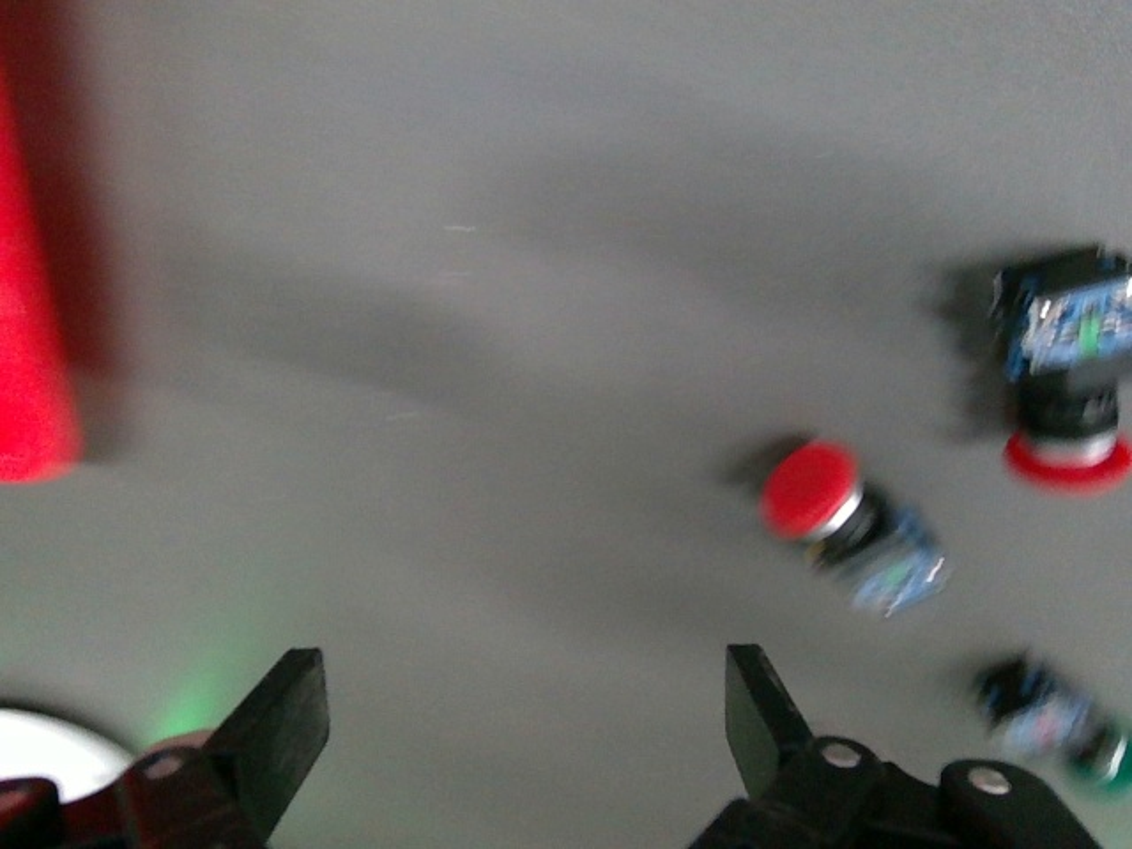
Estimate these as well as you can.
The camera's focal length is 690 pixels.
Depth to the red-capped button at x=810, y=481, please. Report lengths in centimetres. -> 27 cm
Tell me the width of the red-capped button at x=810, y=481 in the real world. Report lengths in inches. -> 1 in
